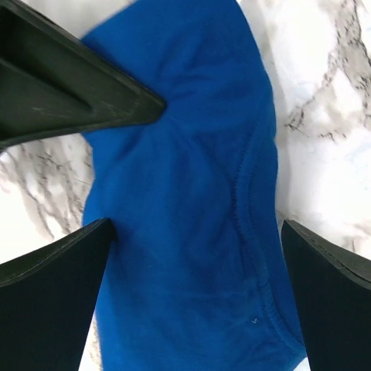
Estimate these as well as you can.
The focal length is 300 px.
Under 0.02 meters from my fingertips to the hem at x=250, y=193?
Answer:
No
